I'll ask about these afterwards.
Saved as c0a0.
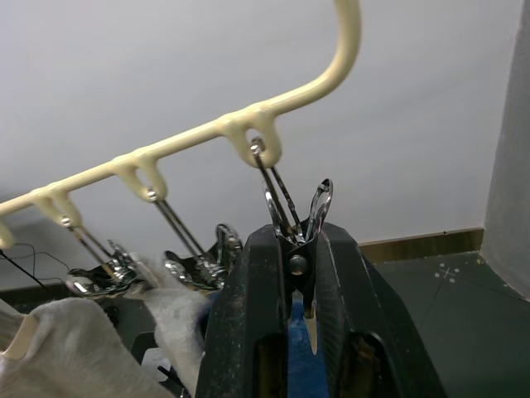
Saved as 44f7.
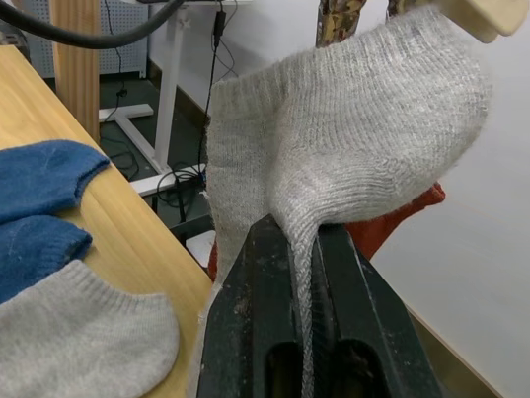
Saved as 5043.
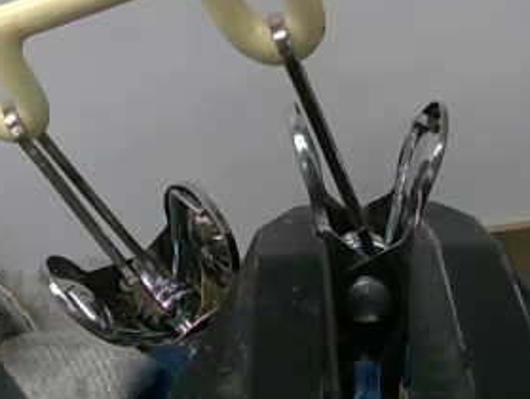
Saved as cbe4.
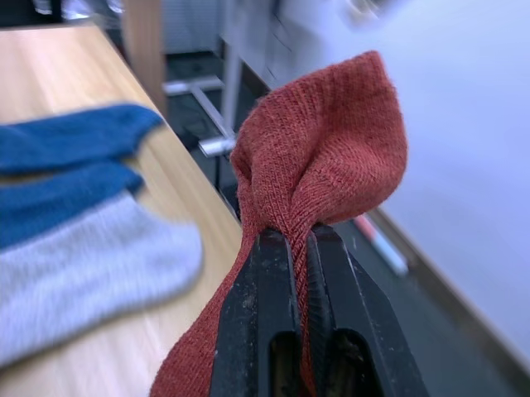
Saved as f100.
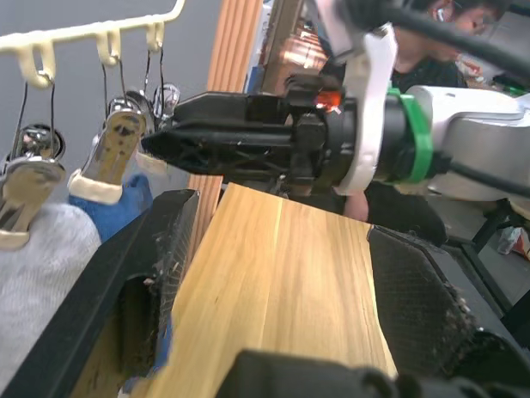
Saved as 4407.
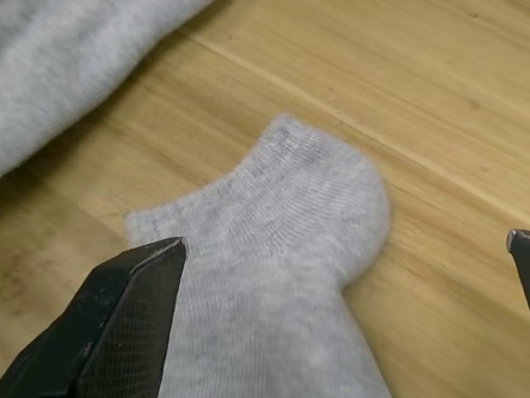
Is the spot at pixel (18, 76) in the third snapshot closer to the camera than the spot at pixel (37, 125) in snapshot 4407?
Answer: yes
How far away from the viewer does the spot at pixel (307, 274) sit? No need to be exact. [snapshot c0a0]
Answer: 4 inches
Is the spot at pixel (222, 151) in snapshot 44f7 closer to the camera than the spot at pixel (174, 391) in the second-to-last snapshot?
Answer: yes
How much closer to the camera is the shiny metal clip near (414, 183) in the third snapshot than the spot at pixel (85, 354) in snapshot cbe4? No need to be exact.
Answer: 5 inches
